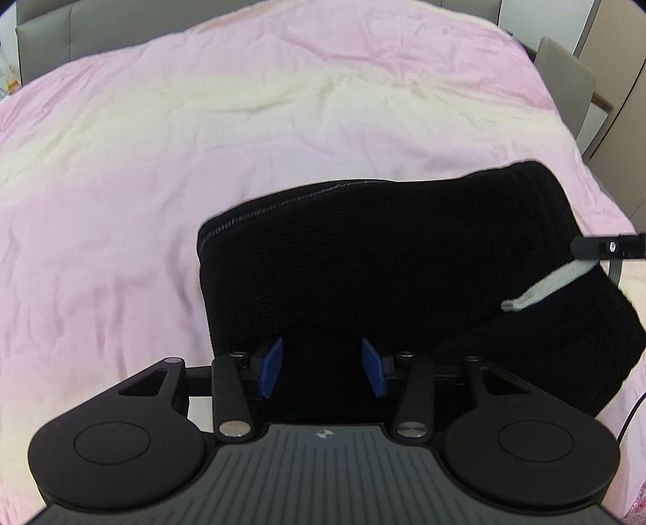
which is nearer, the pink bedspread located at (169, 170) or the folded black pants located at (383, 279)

The folded black pants

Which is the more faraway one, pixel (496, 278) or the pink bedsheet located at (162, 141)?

The pink bedsheet located at (162, 141)

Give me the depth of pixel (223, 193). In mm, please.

279 mm

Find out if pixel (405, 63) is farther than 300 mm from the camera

Yep

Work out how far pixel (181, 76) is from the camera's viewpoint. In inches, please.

15.9 in

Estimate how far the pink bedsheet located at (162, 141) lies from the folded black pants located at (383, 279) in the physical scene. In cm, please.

33.8 cm

